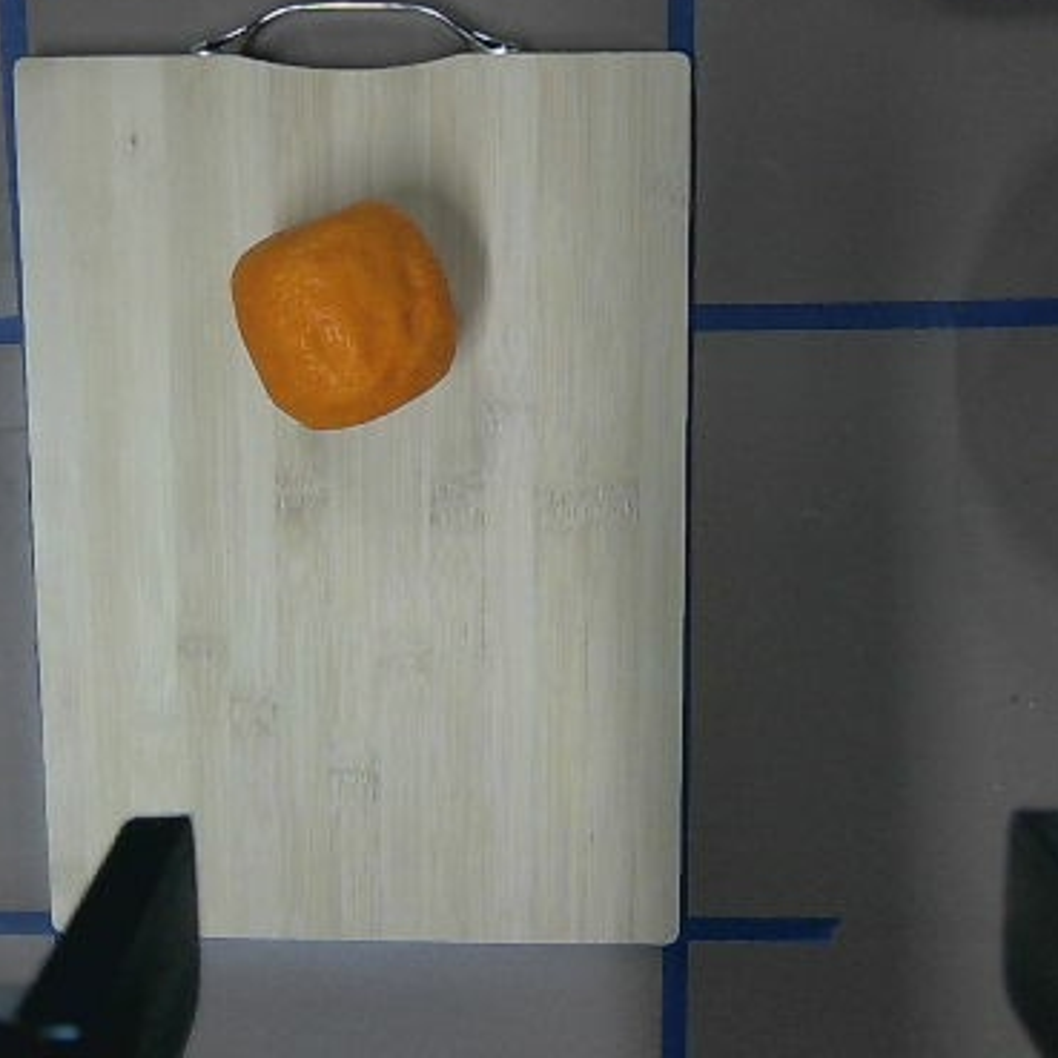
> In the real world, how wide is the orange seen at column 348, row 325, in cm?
Roughly 6.7 cm.
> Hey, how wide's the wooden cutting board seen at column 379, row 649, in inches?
Roughly 9.4 in.
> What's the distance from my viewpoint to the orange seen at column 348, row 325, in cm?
Roughly 41.9 cm.
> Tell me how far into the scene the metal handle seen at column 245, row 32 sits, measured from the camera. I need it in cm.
Roughly 47.4 cm.
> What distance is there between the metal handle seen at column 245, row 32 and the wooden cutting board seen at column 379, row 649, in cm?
Roughly 23.0 cm.
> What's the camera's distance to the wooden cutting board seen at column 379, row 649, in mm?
Roughly 493 mm.
